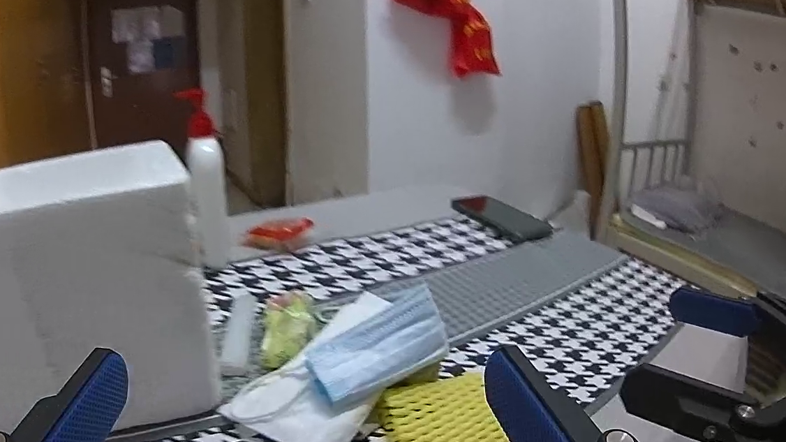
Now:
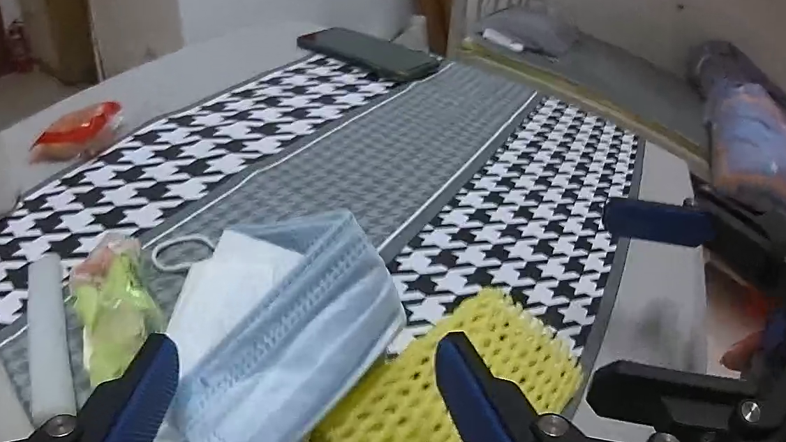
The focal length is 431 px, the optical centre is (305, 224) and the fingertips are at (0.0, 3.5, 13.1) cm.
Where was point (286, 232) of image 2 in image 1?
[395, 296]
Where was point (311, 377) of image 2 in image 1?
[386, 358]
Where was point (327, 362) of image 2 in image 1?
[396, 353]
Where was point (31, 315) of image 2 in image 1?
[229, 324]
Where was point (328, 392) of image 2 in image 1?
[393, 368]
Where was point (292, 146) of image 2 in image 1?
[425, 273]
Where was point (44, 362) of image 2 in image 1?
[234, 344]
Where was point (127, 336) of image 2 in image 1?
[295, 333]
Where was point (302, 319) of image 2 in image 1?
[390, 331]
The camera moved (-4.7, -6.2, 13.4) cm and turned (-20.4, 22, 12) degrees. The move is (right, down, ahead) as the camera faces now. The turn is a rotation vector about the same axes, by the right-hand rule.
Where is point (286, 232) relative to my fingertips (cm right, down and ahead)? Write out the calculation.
Match in image 1: (395, 296)
Lens distortion: small
Without the rotation = (395, 296) rotated by (20.4, -22, -12) degrees = (223, 137)
Parallax in y = 137 - 232 = -95 px
Pixels from centre = 137 - 224 = -87 px
Depth = (focal length × move down - pixels from centre × move ahead) / parallax = (431 × (-6.2) - (-87) × 13.4) / (-95) = (-2672.2 - (-1165.8)) / (-95) = -1506.4 / (-95) = 15.9 cm
Right of the camera = (x - centre x) × depth / focal length = (286 - 305) × 15.9 / 431 = -0.7 cm
Down from the camera = (y - centre y) × depth / focal length = (232 - 224) × 15.9 / 431 = 0.3 cm
Offset = (right, down, depth) - fingertips = (-0.7, 0.3, 15.9) - (0.0, 3.5, 13.1) = (-0.7, -3.2, 2.8) cm
Between the fingers? no
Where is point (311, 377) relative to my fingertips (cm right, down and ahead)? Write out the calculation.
Match in image 1: (386, 358)
Lens distortion: small
Without the rotation = (386, 358) rotated by (20.4, -22, -12) degrees = (227, 198)
Parallax in y = 198 - 377 = -179 px
Pixels from centre = 198 - 224 = -26 px
Depth = (focal length × move down - pixels from centre × move ahead) / parallax = (431 × (-6.2) - (-26) × 13.4) / (-179) = (-2672.2 - (-348.4)) / (-179) = -2323.8 / (-179) = 13.0 cm
Right of the camera ≈ 0.2 cm
Down from the camera ≈ 4.8 cm
Offset = (right, down, depth) - fingertips = (0.2, 4.8, 13.0) - (0.0, 3.5, 13.1) = (0.2, 1.3, -0.1) cm
Between the fingers? maybe
